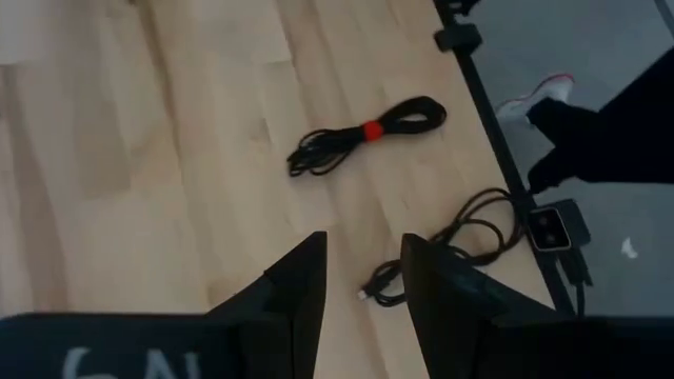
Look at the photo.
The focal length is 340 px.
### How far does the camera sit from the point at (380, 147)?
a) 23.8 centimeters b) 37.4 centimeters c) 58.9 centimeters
b

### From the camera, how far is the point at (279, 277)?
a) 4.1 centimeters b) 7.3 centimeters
b

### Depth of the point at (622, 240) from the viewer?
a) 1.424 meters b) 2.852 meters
a

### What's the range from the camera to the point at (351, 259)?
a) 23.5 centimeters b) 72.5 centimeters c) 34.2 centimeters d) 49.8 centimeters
c

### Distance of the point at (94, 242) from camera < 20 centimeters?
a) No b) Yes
a

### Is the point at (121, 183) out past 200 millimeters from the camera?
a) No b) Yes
b

